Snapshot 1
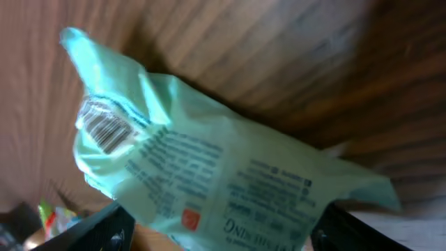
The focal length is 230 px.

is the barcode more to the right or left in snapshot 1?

left

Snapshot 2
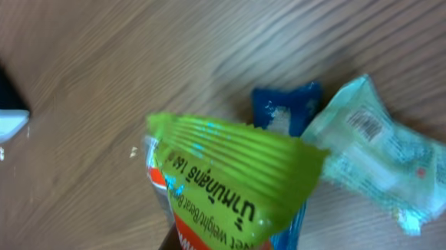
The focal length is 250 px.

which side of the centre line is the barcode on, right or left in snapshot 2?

right

